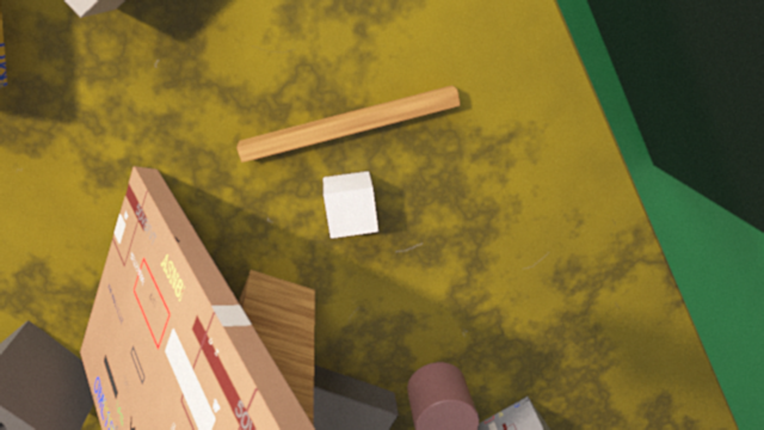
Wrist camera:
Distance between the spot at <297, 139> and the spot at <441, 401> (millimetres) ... 202 mm
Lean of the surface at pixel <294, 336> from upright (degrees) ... 0°
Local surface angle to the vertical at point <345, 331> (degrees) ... 90°
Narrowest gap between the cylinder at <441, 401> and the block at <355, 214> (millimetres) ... 131 mm
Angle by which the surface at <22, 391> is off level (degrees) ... 90°
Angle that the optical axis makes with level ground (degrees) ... 66°
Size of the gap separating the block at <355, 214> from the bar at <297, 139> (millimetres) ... 27 mm
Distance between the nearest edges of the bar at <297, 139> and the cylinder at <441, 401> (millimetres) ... 190 mm
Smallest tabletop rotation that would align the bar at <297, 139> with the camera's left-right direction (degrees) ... 13°
